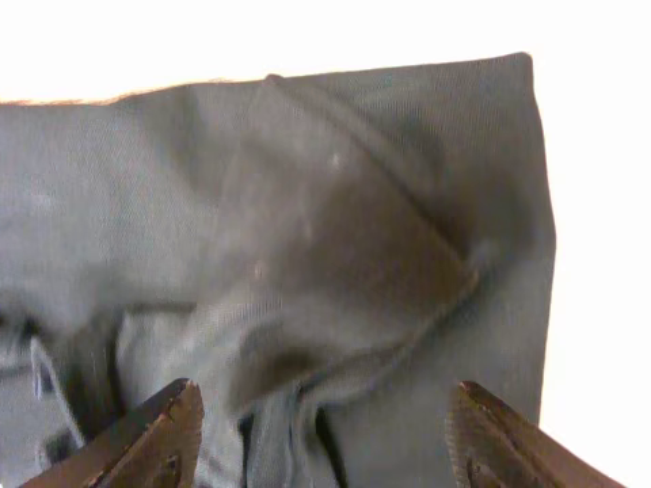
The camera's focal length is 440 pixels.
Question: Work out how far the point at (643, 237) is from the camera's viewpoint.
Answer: 145 mm

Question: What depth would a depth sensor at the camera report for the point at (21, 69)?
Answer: 181 mm

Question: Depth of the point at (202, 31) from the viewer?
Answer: 163 mm

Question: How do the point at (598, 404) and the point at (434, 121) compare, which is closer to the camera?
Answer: the point at (434, 121)

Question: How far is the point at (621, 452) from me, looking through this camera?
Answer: 158 mm

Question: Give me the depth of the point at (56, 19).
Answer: 174 mm

